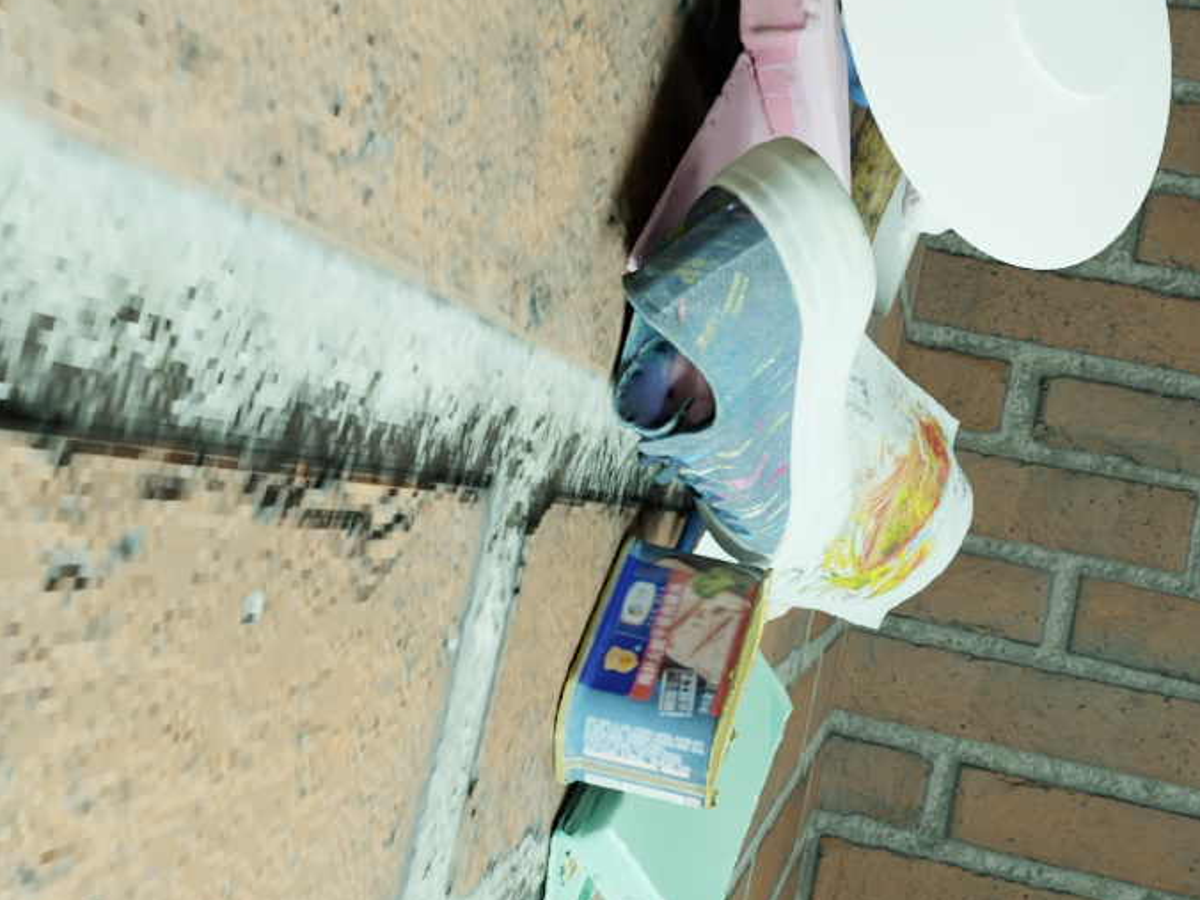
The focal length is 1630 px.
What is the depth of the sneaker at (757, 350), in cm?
58.0
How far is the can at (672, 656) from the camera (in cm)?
60.9
